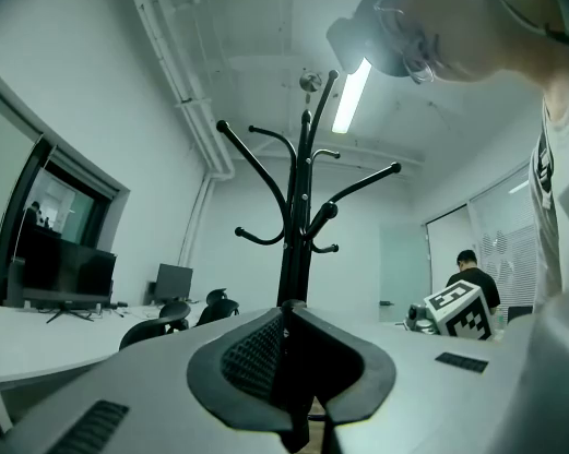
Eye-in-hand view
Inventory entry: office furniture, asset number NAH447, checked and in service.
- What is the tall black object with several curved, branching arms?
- It appears to be a coat stand.
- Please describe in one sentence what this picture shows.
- The picture shows a wide-angle view of a bright office in which a gripper is in front of a black stand with branching arms, with desks, monitors, chairs and people around it.
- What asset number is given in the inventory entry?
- The asset number given is NAH447.
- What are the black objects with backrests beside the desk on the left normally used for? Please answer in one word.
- Sitting
- Tell me if pixel x=364, y=298 is farther away than the strip light @ x=355, y=94.
- Yes
- How long would a straight line from pixel x=144, y=281 to the strip light @ x=355, y=94 be? In m, please. Tell me briefly.
- From pixel x=144, y=281 to the strip light @ x=355, y=94 it is 3.02 m.
